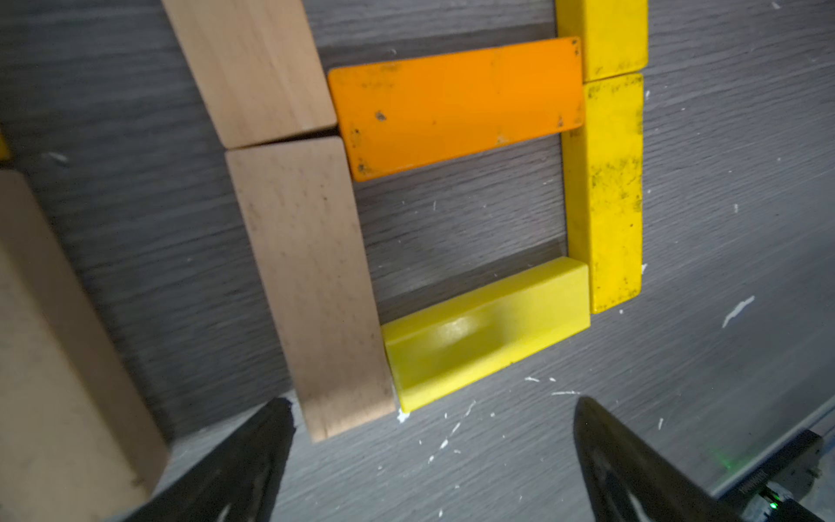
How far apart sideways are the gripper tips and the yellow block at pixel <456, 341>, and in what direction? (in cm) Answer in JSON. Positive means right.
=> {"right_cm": 1.2}
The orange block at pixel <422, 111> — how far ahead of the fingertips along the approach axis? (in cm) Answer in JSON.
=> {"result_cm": 3.4}
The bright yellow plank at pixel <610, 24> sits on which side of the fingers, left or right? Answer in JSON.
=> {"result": "right"}
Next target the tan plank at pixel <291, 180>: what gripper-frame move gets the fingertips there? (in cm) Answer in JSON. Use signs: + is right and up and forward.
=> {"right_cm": -3.6, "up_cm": 6.9, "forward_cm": 1.6}
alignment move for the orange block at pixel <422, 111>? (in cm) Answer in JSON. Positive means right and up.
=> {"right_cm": -0.1, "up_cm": 8.4}
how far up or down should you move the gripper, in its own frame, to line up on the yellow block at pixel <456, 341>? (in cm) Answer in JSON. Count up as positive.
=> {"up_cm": 1.1}
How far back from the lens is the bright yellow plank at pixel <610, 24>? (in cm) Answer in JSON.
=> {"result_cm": 10.3}
